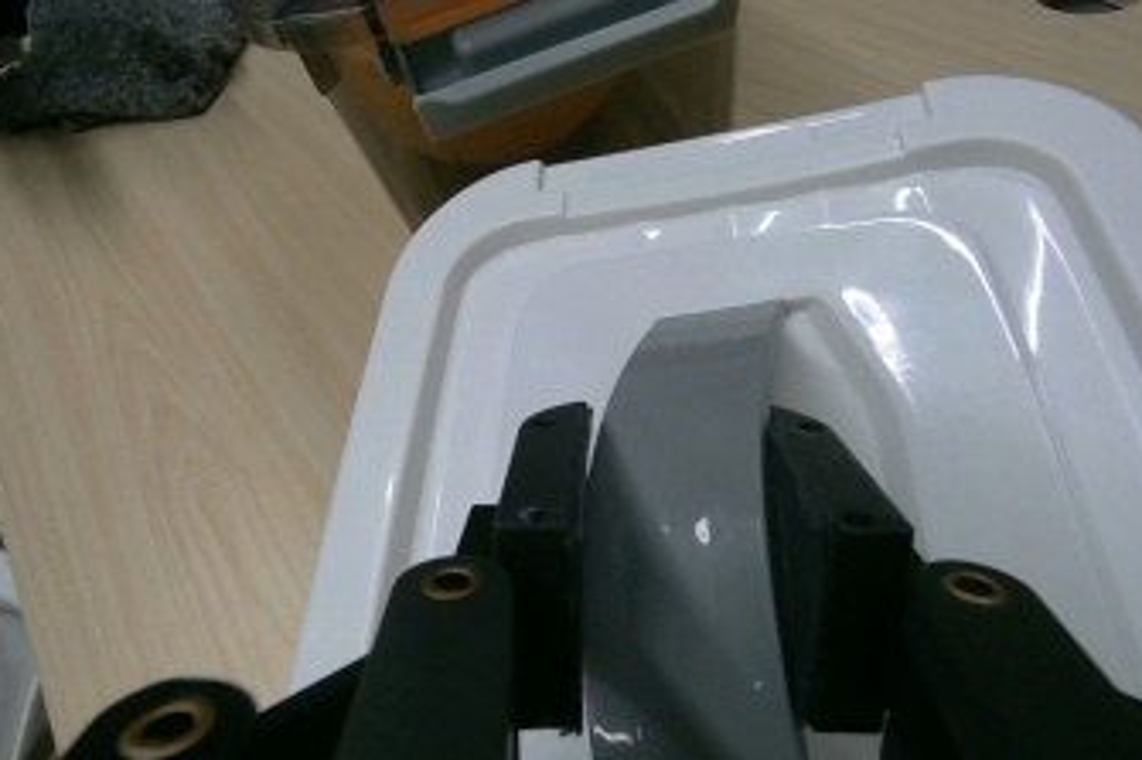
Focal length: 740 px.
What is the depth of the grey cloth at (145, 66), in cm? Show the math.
True size ≈ 12.5 cm
Edge pixels: (15, 66), (230, 66)
Size in pixels = 230 - 15 = 215 px
Depth = focal length * true size / size in pixels = 740 * 12.5 / 215 = 43.0 cm
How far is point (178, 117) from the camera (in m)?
0.435
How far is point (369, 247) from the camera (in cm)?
33.4
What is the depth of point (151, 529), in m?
0.263
